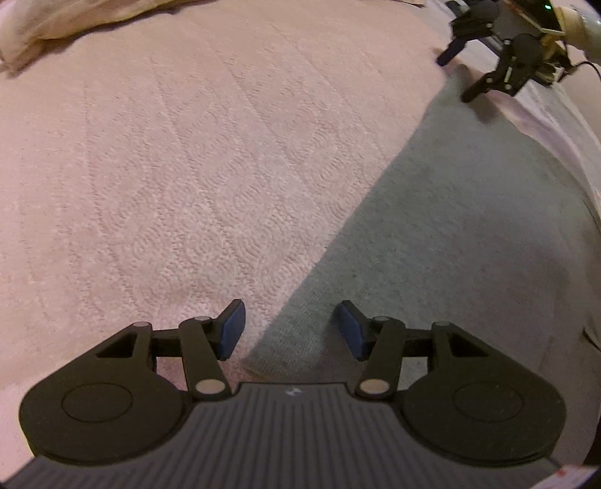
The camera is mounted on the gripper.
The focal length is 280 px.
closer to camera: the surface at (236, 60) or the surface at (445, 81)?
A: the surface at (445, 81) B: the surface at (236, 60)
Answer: B: the surface at (236, 60)
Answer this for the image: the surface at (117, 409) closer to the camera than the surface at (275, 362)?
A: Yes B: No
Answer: A: Yes
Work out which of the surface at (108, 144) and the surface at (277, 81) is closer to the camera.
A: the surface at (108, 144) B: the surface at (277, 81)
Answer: A: the surface at (108, 144)
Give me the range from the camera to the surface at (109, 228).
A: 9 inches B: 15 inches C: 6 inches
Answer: C: 6 inches
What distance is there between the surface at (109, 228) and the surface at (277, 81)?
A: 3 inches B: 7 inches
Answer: B: 7 inches
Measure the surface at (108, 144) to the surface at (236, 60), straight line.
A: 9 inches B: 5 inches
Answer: B: 5 inches
